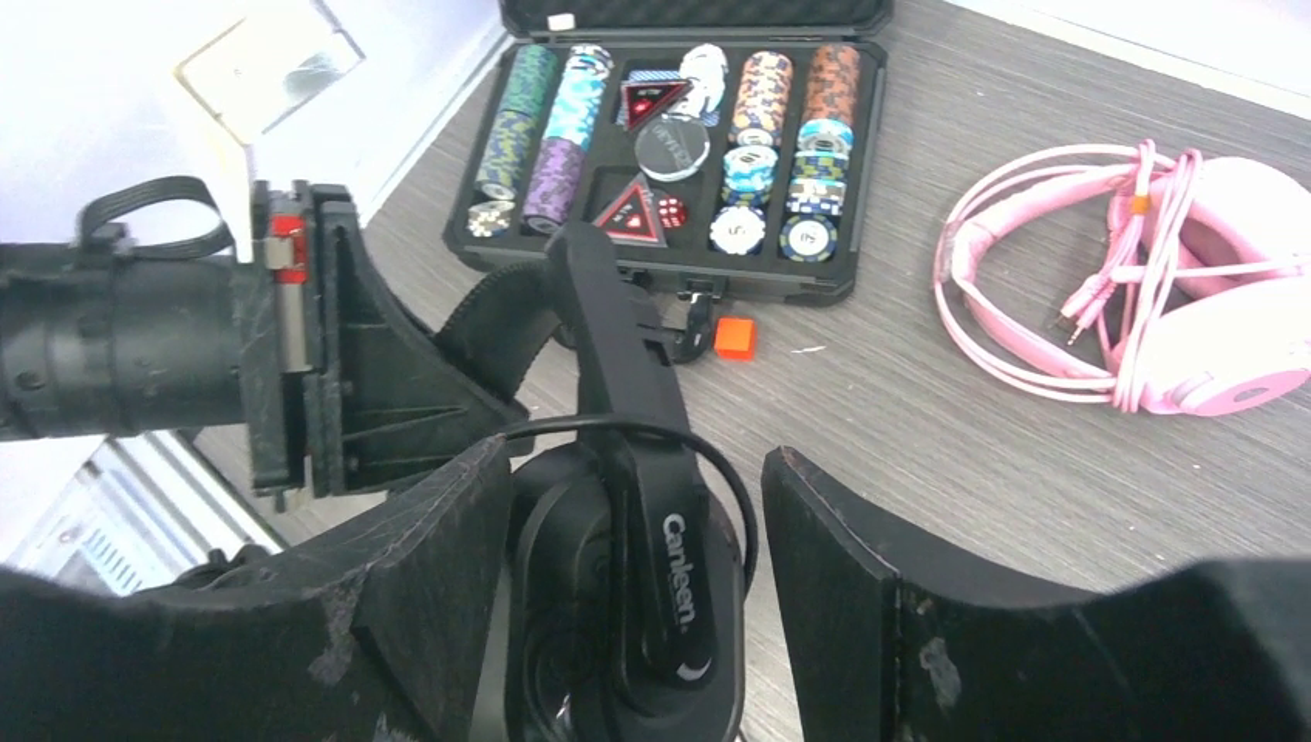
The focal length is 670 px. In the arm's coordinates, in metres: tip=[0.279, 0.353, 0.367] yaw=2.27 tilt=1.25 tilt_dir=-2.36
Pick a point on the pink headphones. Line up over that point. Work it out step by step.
Pink headphones: pixel (1203, 359)
Going straight down, the gripper lands at: (633, 460)
Error right in the image ≈ 0.257 m
Error up in the image ≈ 0.103 m
Image right, in the arm's axes = (cos(yaw), sin(yaw)) = (cos(2.27), sin(2.27)) = (-0.644, 0.765)
Image up, in the arm's axes = (-sin(yaw), cos(yaw)) = (-0.765, -0.644)
Move = error right · image right + error up · image up = 0.257 · (-0.644, 0.765) + 0.103 · (-0.765, -0.644) = (-0.244, 0.130) m
Target = tip + move = (0.279, 0.353) + (-0.244, 0.130) = (0.035, 0.483) m
Distance to move = √((-0.244)² + 0.130²) = 0.276 m
Lined up before moving (within 0.02 m)? 0.276 ≥ 0.02, so no
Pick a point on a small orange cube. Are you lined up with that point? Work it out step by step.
Small orange cube: pixel (735, 331)
Going straight down, the gripper lands at: (633, 460)
Error right in the image ≈ -0.005 m, after correcting for the viewing angle (in raw pixels, the point is right of the landing spot)
Error up in the image ≈ 0.176 m
Image right, in the arm's axes = (cos(yaw), sin(yaw)) = (cos(2.27), sin(2.27)) = (-0.644, 0.765)
Image up, in the arm's axes = (-sin(yaw), cos(yaw)) = (-0.765, -0.644)
Move = error right · image right + error up · image up = -0.005 · (-0.644, 0.765) + 0.176 · (-0.765, -0.644) = (-0.131, -0.117) m
Target = tip + move = (0.279, 0.353) + (-0.131, -0.117) = (0.148, 0.236) m
Distance to move = √((-0.131)² + (-0.117)²) = 0.176 m
Lined up (within 0.02 m)? 0.176 ≥ 0.02, so no
